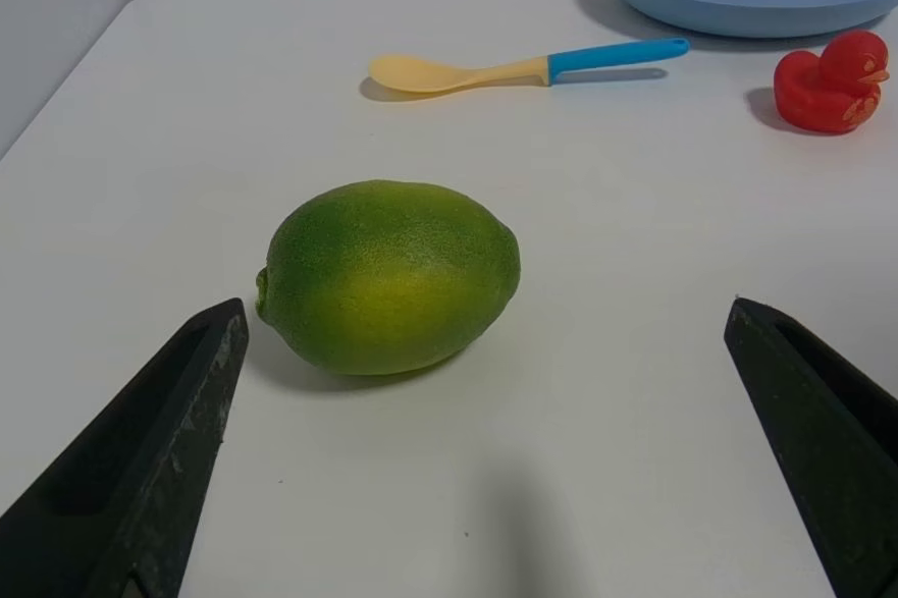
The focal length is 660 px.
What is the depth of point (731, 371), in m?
0.221
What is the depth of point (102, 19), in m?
0.500
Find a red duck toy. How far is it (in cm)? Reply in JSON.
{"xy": [832, 83], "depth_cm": 30.3}
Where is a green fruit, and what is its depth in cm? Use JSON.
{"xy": [390, 275], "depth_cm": 19.0}
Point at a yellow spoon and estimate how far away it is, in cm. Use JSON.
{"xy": [515, 68], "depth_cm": 37.3}
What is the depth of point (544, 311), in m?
0.248
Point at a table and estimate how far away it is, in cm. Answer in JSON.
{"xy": [647, 452], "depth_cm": 20.2}
